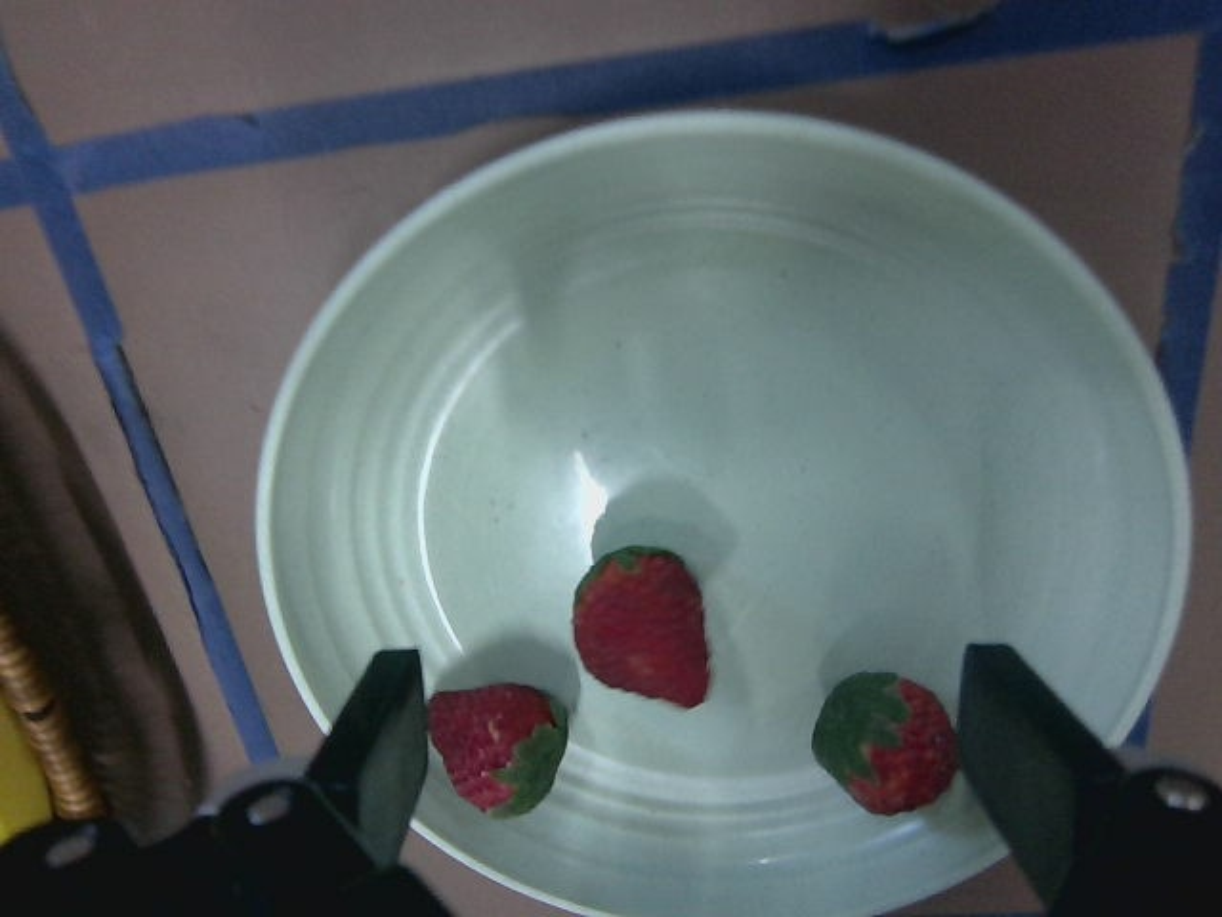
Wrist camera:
Is the strawberry seen at 638,602 less than 0.013 m wide from edge to edge?
Options: No | Yes
No

On screen, must the strawberry seen at 638,602 move down or up to reach the plate seen at 760,344?
Options: up | down
up

